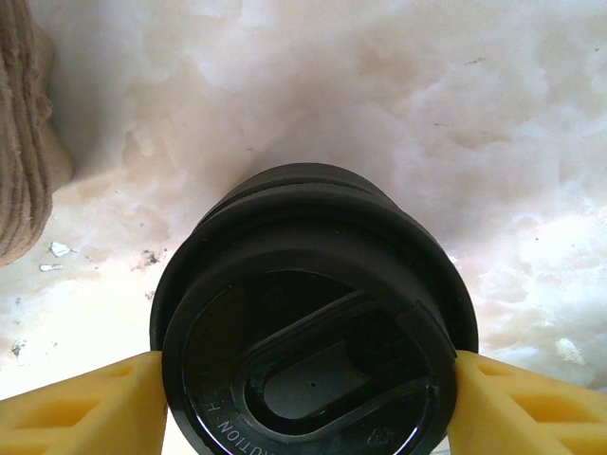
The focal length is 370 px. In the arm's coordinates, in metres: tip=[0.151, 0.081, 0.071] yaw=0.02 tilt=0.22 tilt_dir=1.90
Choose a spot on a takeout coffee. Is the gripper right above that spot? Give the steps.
Takeout coffee: at (308, 313)
Where the gripper would land: (306, 372)
Offset right in the image ≈ 0.001 m
Offset up in the image ≈ 0.019 m
Image right, in the arm's axes = (cos(yaw), sin(yaw)) = (cos(0.02), sin(0.02)) = (1.000, 0.020)
Image up, in the arm's axes = (-sin(yaw), cos(yaw)) = (-0.020, 1.000)
Move = offset right * image right + offset up * image up = 0.001 * (1.000, 0.020) + 0.019 * (-0.020, 1.000) = (0.001, 0.019) m
Goal = tip + move = (0.151, 0.081) + (0.001, 0.019) = (0.152, 0.100) m
Length of the move = sqrt(0.001^2 + 0.019^2) = 0.019 m
Lined up (within 0.02 m)? 0.019 < 0.02, so yes
